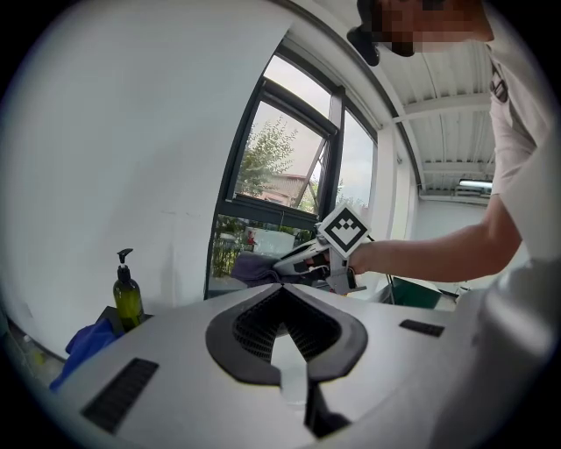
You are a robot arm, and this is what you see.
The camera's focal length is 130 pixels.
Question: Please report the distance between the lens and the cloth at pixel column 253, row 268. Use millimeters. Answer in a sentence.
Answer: The camera is separated from the cloth at pixel column 253, row 268 by 254 millimeters.

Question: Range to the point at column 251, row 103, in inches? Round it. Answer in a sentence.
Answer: The distance between the lens and the point at column 251, row 103 is 24 inches.

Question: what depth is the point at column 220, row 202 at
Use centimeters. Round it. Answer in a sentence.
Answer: Measured from the camera, the point at column 220, row 202 is 60 centimeters away.

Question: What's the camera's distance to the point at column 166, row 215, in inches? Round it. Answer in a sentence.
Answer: Relative to the camera, the point at column 166, row 215 sits at a depth of 12 inches.

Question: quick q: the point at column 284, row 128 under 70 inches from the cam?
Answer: yes

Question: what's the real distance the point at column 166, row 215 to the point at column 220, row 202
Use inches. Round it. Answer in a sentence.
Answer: Taking depth into account, the point at column 166, row 215 and the point at column 220, row 202 are 12 inches apart.

